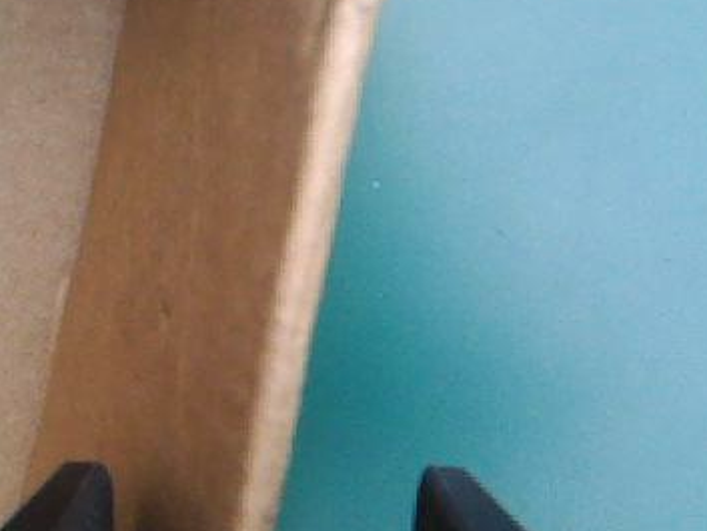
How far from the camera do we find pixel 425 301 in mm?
196

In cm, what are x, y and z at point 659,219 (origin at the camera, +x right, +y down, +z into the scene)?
(5.7, -0.9, 19.5)

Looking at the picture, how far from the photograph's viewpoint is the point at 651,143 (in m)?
0.194

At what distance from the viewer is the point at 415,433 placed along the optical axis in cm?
19.7

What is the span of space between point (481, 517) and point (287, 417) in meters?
0.024

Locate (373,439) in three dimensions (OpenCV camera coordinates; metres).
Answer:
(0.004, 0.035, 0.197)

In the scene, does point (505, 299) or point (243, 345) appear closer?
point (243, 345)

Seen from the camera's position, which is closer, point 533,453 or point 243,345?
point 243,345

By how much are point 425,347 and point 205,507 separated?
9.7cm

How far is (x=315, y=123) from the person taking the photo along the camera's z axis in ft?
0.309

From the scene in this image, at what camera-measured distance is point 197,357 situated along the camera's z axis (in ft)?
0.374

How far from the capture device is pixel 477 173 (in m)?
0.194

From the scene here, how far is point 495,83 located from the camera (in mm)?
193

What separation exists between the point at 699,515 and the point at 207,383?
0.126 meters

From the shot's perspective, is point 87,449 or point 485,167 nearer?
point 87,449

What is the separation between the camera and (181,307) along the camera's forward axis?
12.2cm

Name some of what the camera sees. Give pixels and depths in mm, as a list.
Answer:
- wall [237, 145]: 112 mm

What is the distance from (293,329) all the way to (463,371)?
106 mm
